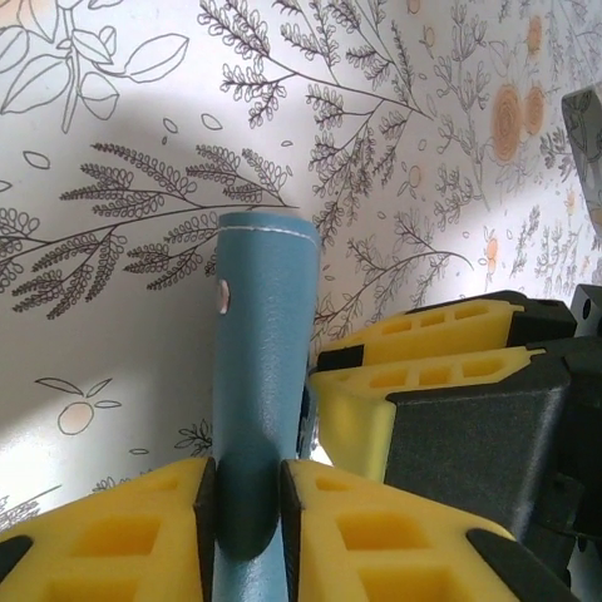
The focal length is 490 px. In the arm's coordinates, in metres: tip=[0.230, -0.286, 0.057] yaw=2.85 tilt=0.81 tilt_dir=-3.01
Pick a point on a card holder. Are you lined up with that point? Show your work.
Card holder: pixel (261, 351)
Where the gripper would land if lowered vertically: (249, 480)
Error right in the picture ≈ -0.002 m
Error up in the picture ≈ 0.027 m
Picture right, in the arm's axes = (cos(yaw), sin(yaw)) = (cos(2.85), sin(2.85)) = (-0.958, 0.287)
Picture up, in the arm's axes = (-sin(yaw), cos(yaw)) = (-0.287, -0.958)
Move = error right × picture right + error up × picture up = -0.002 × (-0.958, 0.287) + 0.027 × (-0.287, -0.958) = (-0.006, -0.026) m
Target = tip + move = (0.230, -0.286) + (-0.006, -0.026) = (0.224, -0.312) m
Length of the move = √((-0.006)² + (-0.026)²) = 0.027 m
Lined up (within 0.02 m)? 0.027 ≥ 0.02, so no
